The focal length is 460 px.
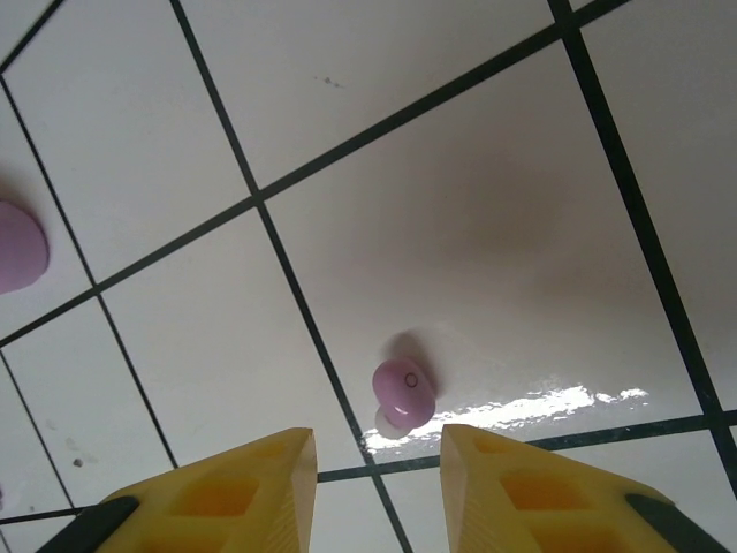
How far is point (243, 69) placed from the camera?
14.1 cm

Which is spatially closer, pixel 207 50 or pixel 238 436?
pixel 207 50

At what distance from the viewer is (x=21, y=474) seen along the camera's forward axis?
266 mm

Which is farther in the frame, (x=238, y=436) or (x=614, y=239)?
(x=238, y=436)

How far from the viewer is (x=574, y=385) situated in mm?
121

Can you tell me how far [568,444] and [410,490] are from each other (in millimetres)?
54

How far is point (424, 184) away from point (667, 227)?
0.059 meters

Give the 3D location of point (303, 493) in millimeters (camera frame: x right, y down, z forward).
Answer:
(-11, 38, 80)

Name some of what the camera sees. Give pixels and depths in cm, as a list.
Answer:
- white tile (484, 254): 12.3 cm
- pink-purple earbud (403, 389): 13.3 cm

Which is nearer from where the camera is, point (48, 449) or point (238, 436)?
point (238, 436)

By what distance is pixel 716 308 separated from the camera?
10.3 centimetres

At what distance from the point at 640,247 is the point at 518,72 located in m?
0.051

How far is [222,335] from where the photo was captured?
0.171 metres

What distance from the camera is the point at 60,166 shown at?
0.617 ft

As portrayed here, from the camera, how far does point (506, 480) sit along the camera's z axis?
69 millimetres

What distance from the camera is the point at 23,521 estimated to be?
279 mm

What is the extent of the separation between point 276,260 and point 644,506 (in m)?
0.120

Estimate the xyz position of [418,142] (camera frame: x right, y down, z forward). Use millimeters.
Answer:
(14, -38, 123)
